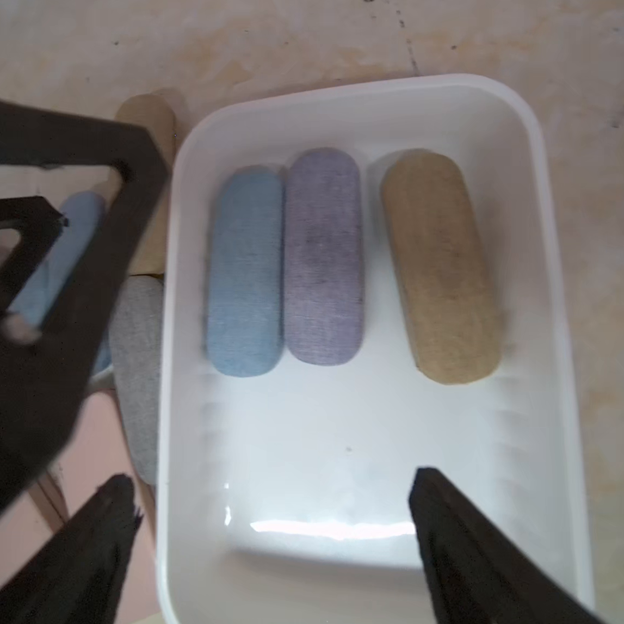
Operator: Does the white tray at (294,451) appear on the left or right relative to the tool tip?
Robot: right
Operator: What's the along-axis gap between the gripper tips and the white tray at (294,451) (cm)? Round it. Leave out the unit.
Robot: 15
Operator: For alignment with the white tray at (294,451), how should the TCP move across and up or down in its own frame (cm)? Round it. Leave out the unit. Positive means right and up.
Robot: [2, -15]
